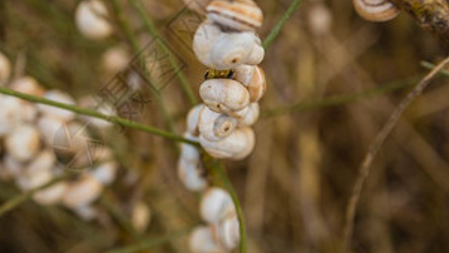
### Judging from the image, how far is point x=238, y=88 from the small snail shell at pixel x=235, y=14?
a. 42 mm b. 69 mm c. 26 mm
c. 26 mm

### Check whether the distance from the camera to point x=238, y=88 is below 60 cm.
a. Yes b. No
a. Yes

